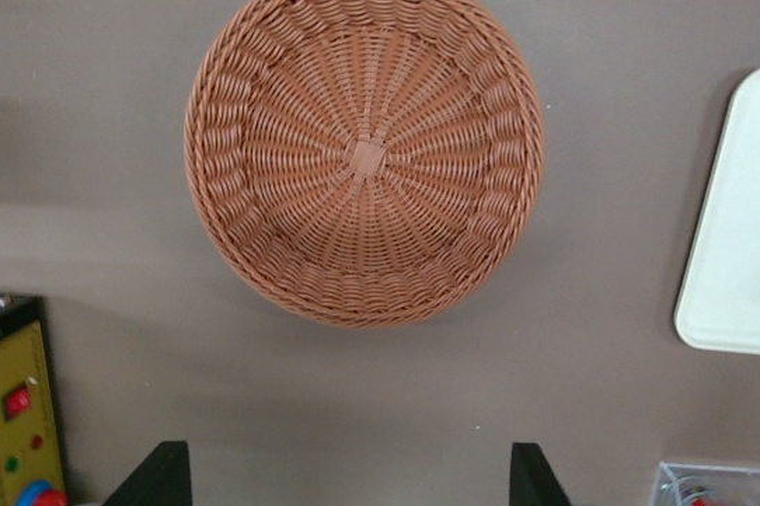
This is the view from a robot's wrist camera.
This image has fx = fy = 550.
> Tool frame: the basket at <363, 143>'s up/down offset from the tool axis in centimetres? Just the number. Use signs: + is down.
-11.5
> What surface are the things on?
They are on a plain, smooth grey surface.
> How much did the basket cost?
Can't tell from the photo.
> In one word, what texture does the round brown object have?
Woven
